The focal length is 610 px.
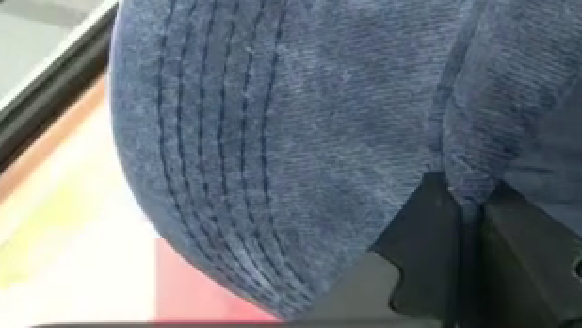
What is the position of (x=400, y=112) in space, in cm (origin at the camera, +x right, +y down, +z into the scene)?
(2.0, -1.0, 11.1)

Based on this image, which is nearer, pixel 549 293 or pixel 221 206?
pixel 549 293

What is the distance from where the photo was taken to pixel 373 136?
116 mm

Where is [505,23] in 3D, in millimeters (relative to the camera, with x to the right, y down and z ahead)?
(35, -23, 94)

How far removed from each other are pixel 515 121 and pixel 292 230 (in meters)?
0.057

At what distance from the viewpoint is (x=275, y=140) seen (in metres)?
0.129

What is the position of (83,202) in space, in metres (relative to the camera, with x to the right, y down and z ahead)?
(-0.121, 0.022, 0.401)

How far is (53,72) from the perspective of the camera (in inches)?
16.22

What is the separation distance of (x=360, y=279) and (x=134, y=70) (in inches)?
3.36

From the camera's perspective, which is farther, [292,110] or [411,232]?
[292,110]

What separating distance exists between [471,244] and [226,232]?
0.063 meters

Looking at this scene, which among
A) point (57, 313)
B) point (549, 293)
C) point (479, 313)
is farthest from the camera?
point (57, 313)

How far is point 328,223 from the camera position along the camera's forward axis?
0.127m

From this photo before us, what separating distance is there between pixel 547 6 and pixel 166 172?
0.287 ft

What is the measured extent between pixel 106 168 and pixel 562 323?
0.371 m

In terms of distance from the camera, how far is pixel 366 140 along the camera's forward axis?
11.7 centimetres

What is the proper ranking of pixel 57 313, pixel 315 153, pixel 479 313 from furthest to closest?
pixel 57 313, pixel 315 153, pixel 479 313

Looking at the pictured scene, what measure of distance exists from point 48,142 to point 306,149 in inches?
12.99

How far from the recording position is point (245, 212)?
137 millimetres

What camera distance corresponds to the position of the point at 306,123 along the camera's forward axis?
125 millimetres

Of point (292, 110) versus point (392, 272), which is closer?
point (392, 272)

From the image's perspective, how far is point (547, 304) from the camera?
0.201ft

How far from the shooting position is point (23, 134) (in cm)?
41.5
